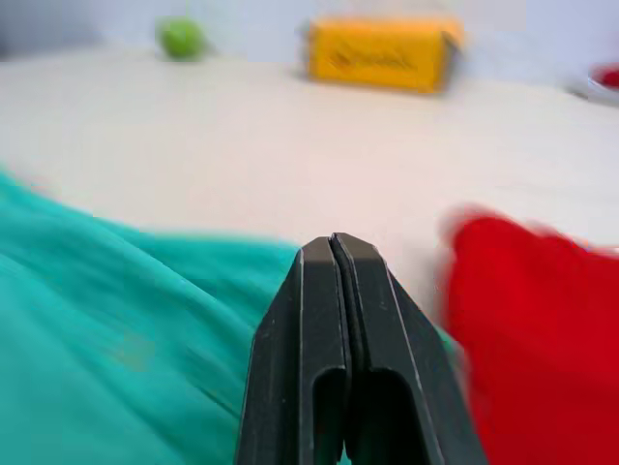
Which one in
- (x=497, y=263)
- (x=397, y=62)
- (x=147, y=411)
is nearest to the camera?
(x=147, y=411)

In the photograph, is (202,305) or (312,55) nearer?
(202,305)

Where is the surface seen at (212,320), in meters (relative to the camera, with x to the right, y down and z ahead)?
(-0.031, 0.029, 0.123)

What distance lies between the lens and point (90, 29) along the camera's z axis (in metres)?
0.813

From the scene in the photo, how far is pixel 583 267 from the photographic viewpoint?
7.19 inches

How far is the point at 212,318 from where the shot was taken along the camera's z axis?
0.123m

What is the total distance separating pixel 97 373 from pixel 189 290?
37 mm

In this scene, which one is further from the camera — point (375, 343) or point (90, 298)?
point (90, 298)

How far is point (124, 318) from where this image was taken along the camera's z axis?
0.132 metres

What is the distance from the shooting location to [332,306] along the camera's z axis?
6.6cm

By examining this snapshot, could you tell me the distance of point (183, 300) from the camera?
12.9 cm

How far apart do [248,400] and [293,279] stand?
2.6 cm

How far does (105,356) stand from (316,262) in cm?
8.9

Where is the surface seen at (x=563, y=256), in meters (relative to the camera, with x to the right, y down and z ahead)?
(0.126, 0.013, 0.186)

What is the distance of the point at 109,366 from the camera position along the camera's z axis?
0.119m

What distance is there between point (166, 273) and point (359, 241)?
0.260 feet

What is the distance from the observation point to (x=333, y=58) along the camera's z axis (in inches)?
20.73

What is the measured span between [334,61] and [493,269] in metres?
0.438

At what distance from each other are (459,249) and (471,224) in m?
0.016

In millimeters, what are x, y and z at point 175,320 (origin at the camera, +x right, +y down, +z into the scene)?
(-45, 30, 127)

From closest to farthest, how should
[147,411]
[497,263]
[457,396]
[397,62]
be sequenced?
[457,396]
[147,411]
[497,263]
[397,62]

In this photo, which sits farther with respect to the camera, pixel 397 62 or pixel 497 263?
pixel 397 62

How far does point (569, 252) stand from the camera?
190 millimetres
